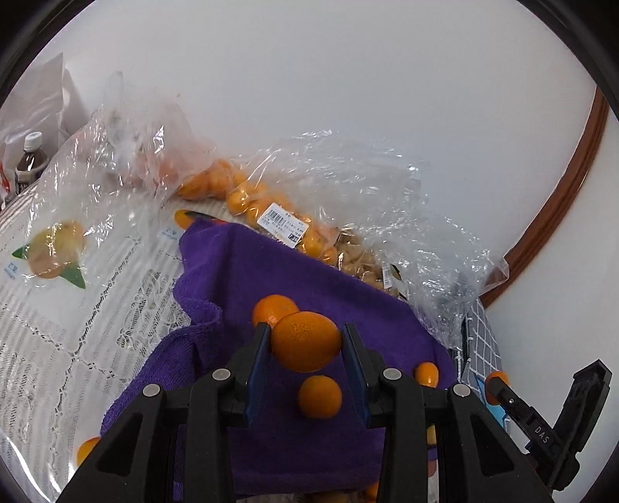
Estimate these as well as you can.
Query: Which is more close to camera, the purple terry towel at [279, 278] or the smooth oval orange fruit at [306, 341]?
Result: That would be the smooth oval orange fruit.
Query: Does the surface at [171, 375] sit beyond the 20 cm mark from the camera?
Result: no
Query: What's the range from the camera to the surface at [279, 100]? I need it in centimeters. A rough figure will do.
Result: The surface at [279, 100] sits about 29 cm away.
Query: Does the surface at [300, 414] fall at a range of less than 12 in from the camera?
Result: yes
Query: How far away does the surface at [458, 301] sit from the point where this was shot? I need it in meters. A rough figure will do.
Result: I'd estimate 0.34 m.
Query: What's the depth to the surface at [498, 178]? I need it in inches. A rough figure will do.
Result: Maybe 15 in.
